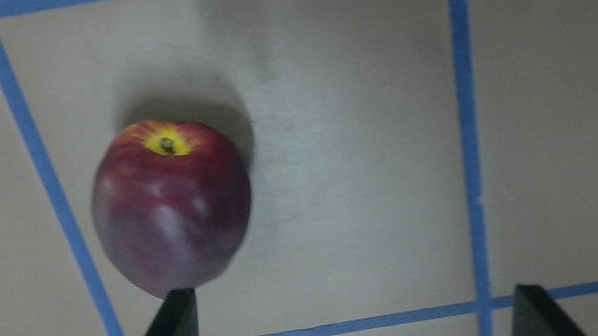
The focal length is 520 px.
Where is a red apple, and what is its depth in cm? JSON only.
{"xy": [170, 193], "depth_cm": 22.9}
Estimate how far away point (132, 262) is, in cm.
23.9
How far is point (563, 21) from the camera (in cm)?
25.8
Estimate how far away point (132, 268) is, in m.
0.241
